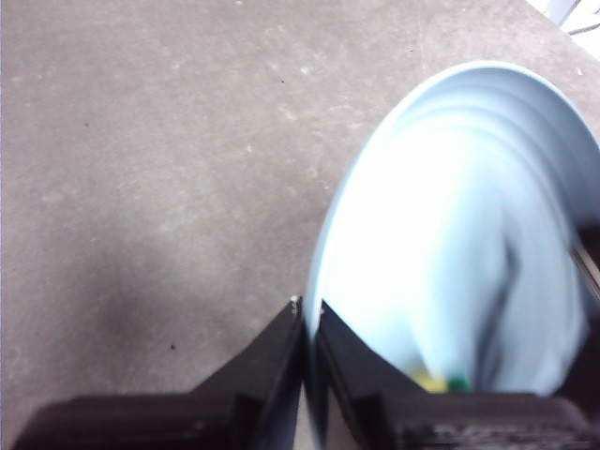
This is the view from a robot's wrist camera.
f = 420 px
[request] What's the front-to-back distance from the spot at (x=422, y=278) to the spot at (x=132, y=382), relative to the camera? No need to be exact.
[reply] Around 132 mm, I think.
[request] Is the spot at (x=469, y=189) nearer than 80 mm to the camera or not? Yes or no?
[reply] No
[request] Which would the camera see as farther away: the spot at (x=182, y=213) or the spot at (x=485, y=142)?
[reply] The spot at (x=182, y=213) sits farther back.
[request] Please report the distance between the lens and the spot at (x=113, y=348). No need to be exact.
[reply] Somewhere near 310 mm.
[request] At what distance from the camera does the spot at (x=554, y=233) appear? No need to be exact.
[reply] Estimated at 193 mm.
